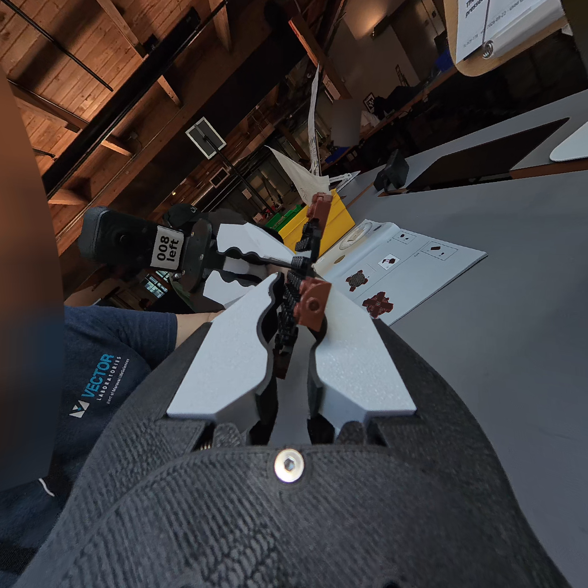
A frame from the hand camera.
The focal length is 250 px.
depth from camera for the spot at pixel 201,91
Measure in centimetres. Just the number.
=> 436.0
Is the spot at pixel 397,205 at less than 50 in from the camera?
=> yep
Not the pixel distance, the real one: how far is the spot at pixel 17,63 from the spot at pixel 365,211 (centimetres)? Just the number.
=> 387.7
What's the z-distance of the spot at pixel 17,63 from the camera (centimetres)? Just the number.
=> 237.1
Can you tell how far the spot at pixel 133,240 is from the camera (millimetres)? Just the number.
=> 213
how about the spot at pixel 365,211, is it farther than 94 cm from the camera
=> nope
